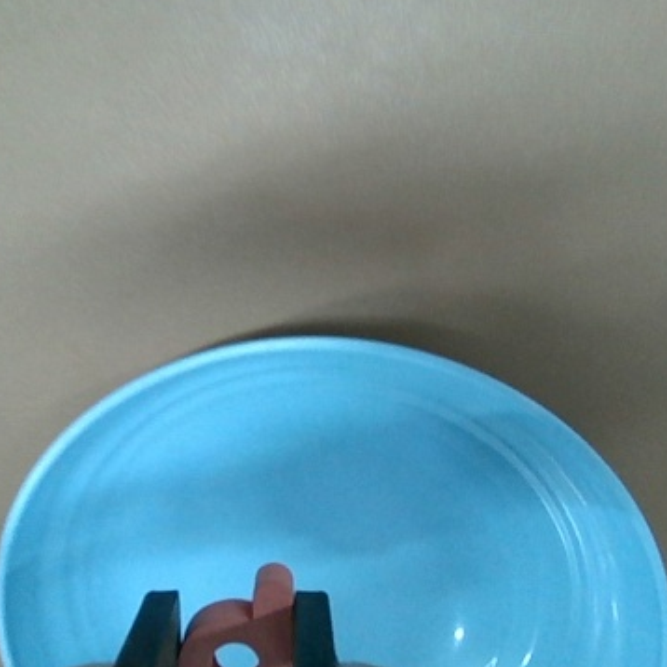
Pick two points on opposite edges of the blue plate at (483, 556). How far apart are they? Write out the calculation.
Actual size ≈ 17.7 cm
Edge pixels: (15, 502), (666, 578)
Size in the image = √((666 - 15)² + (578 - 502)²) = 655 px
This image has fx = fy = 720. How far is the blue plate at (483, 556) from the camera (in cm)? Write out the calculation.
Depth = focal length · actual size / size in the image = 720 · 17.7 / 655 = 19.5 cm
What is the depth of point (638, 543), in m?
0.19
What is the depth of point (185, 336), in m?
0.21
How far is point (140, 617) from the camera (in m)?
0.15
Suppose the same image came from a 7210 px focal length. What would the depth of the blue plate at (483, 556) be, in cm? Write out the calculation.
Depth = focal length · actual size / size in the image = 7210 · 17.7 / 655 = 194.8 cm
